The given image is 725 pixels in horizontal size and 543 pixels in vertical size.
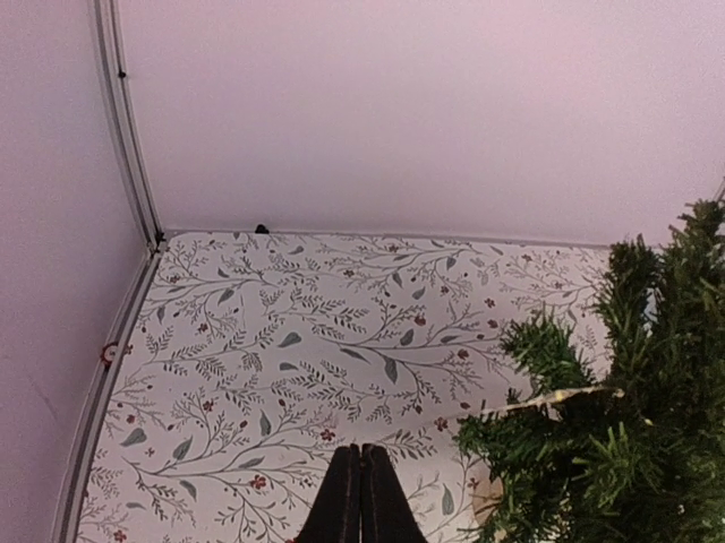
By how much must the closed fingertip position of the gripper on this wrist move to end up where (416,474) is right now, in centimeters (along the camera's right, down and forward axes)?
(6.0, 16.7, 26.8)

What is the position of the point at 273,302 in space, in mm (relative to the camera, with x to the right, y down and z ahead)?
(-116, 49, 516)

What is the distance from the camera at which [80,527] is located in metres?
0.27

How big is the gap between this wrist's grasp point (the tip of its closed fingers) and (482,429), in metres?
0.12

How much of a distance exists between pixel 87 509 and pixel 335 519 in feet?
1.36

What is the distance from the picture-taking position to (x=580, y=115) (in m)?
0.52

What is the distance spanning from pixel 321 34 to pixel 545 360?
1.489ft

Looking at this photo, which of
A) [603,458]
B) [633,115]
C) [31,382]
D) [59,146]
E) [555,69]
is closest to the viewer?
[603,458]

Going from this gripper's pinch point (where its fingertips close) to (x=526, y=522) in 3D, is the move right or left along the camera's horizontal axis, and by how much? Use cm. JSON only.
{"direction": "right", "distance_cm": 8.2}

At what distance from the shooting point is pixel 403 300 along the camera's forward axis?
54.0cm

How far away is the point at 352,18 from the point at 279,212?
0.33 meters

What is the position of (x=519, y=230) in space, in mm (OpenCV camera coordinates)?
(300, -68, 678)

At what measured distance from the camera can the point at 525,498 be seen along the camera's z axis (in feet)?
0.51

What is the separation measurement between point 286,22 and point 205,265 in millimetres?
366

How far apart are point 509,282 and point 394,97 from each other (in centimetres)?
33.1

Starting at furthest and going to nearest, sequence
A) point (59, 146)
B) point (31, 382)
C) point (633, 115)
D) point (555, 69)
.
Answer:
point (633, 115), point (555, 69), point (59, 146), point (31, 382)

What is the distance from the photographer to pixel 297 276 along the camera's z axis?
0.56 meters

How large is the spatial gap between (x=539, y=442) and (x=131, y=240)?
62.5 centimetres

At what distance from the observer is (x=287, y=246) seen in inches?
23.65

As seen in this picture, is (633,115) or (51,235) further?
(633,115)

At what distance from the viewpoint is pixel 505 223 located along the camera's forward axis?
667 millimetres

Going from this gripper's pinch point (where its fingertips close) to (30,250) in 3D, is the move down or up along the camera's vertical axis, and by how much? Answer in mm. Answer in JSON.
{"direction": "up", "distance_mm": 69}

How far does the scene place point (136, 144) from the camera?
0.51 m

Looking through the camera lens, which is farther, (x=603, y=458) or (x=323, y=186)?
(x=323, y=186)

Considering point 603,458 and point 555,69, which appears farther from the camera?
point 555,69

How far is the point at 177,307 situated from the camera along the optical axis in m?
0.49

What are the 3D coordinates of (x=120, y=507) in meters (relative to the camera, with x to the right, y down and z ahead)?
(-0.246, 0.250, 0.293)
